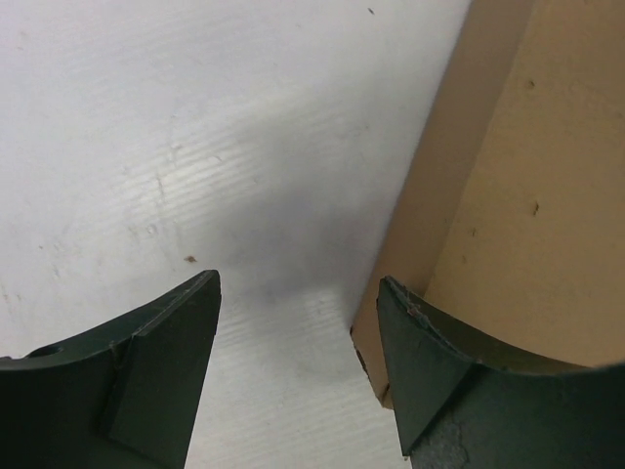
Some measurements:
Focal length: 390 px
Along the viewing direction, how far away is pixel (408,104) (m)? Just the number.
0.181
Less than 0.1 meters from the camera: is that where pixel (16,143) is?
no
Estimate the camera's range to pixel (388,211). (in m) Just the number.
0.191
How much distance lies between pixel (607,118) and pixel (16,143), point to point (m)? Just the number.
0.242
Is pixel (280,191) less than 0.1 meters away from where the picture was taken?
no
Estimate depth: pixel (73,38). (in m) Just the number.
0.163
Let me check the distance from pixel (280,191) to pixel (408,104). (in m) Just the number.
0.073
